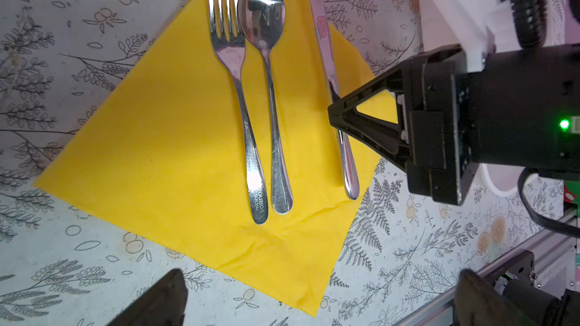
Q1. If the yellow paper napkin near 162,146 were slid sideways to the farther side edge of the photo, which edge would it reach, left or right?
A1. right

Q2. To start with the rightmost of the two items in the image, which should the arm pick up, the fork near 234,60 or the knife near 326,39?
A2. the knife

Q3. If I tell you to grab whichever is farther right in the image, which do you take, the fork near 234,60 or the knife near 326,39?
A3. the knife

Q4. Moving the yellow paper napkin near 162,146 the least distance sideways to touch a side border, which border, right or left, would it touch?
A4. left

